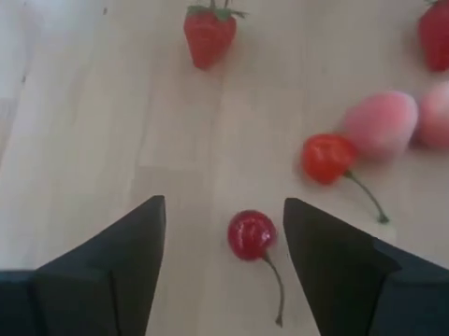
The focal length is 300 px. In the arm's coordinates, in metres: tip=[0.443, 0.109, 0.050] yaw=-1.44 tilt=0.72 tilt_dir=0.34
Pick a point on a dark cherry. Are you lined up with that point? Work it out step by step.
Dark cherry: at (252, 232)
Where the gripper would land if it went straight down: (234, 231)
Error right in the picture ≈ 0.008 m
Error up in the picture ≈ -0.001 m
Picture right, in the arm's axes = (cos(yaw), sin(yaw)) = (cos(-1.44), sin(-1.44)) = (0.130, -0.991)
Picture up, in the arm's axes = (-sin(yaw), cos(yaw)) = (0.991, 0.130)
Move = error right · picture right + error up · picture up = 0.008 · (0.130, -0.991) + (-0.001) · (0.991, 0.130) = (0.000, -0.008) m
Target = tip + move = (0.443, 0.109) + (0.000, -0.008) = (0.443, 0.101) m
Distance to move = √(0.000² + (-0.008)²) = 0.008 m
Lined up (within 0.02 m)? 0.008 < 0.02, so yes
